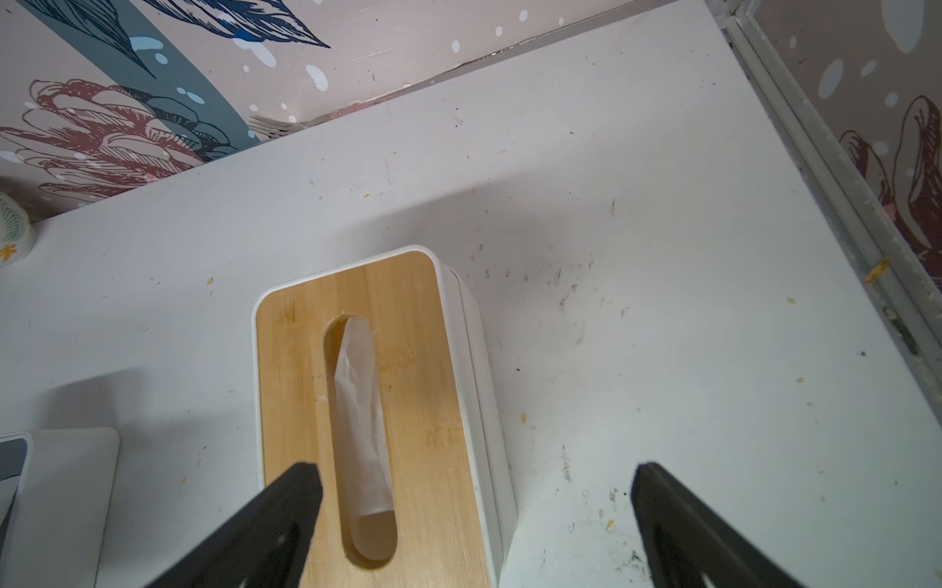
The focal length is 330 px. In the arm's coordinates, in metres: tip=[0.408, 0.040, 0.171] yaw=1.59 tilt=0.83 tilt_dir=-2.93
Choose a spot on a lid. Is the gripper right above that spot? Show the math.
Lid: at (422, 387)
Going straight down, the gripper lands at: (518, 443)
Offset right in the picture ≈ -0.040 m
Offset up in the picture ≈ 0.030 m
Picture right, in the arm's axes = (cos(yaw), sin(yaw)) = (cos(1.59), sin(1.59)) = (-0.019, 1.000)
Picture up, in the arm's axes = (-sin(yaw), cos(yaw)) = (-1.000, -0.019)
Move = offset right × picture right + offset up × picture up = -0.040 × (-0.019, 1.000) + 0.030 × (-1.000, -0.019) = (-0.029, -0.041) m
Target = tip + move = (0.408, 0.040) + (-0.029, -0.041) = (0.379, -0.001) m
Length of the move = √((-0.029)² + (-0.041)²) = 0.050 m
Lined up (within 0.02 m)? 0.050 ≥ 0.02, so no
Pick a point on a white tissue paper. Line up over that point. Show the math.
White tissue paper: at (359, 417)
Going straight down, the gripper lands at: (518, 443)
Offset right in the picture ≈ -0.080 m
Offset up in the picture ≈ 0.016 m
Picture right, in the arm's axes = (cos(yaw), sin(yaw)) = (cos(1.59), sin(1.59)) = (-0.019, 1.000)
Picture up, in the arm's axes = (-sin(yaw), cos(yaw)) = (-1.000, -0.019)
Move = offset right × picture right + offset up × picture up = -0.080 × (-0.019, 1.000) + 0.016 × (-1.000, -0.019) = (-0.014, -0.080) m
Target = tip + move = (0.408, 0.040) + (-0.014, -0.080) = (0.394, -0.040) m
Length of the move = √((-0.014)² + (-0.080)²) = 0.081 m
Lined up already (within 0.02 m)? 0.081 ≥ 0.02, so no
